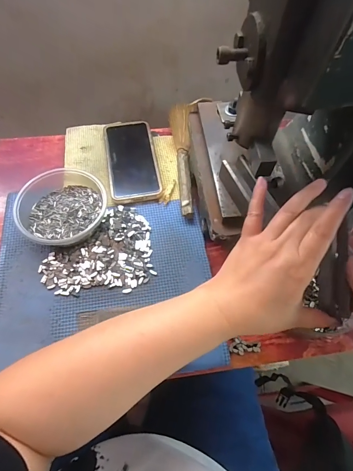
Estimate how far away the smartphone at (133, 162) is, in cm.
44.9
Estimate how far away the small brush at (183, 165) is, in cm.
45.1
